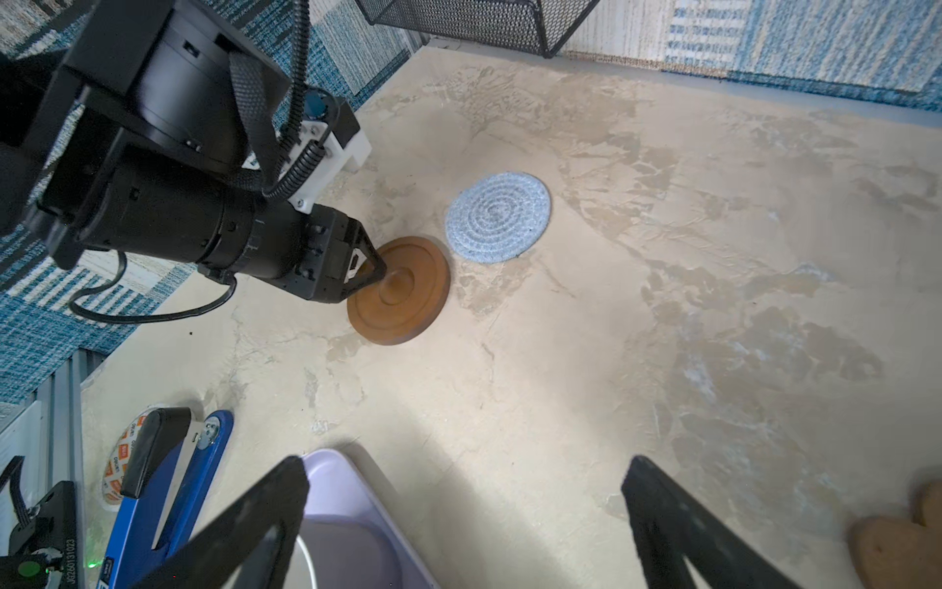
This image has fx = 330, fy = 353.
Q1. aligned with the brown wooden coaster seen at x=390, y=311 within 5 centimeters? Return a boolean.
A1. false

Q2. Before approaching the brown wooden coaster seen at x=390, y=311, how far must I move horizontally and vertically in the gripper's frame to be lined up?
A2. left by 67 millimeters, down by 71 millimeters

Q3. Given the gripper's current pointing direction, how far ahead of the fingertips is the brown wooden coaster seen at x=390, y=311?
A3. 211 millimeters

